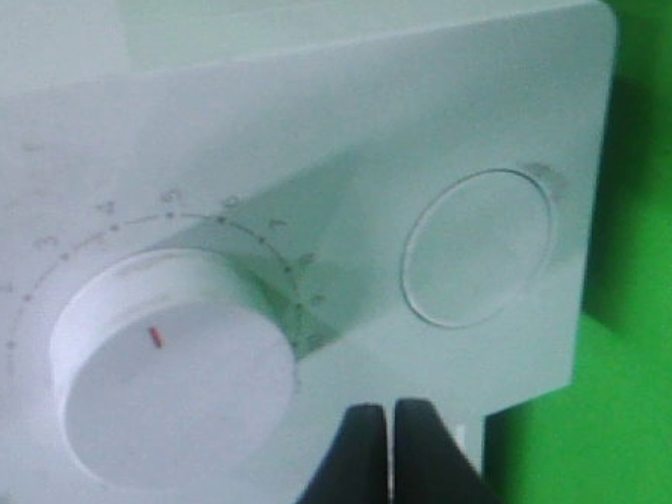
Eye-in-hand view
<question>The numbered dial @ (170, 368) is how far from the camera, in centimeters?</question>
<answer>11.5 centimeters</answer>
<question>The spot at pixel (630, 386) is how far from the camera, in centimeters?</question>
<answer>18.1 centimeters</answer>
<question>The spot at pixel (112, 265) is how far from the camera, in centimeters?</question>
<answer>12.1 centimeters</answer>
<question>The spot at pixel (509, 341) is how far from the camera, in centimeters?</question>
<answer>16.2 centimeters</answer>
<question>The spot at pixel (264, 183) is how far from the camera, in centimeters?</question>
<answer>12.4 centimeters</answer>
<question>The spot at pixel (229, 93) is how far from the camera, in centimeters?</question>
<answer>11.6 centimeters</answer>
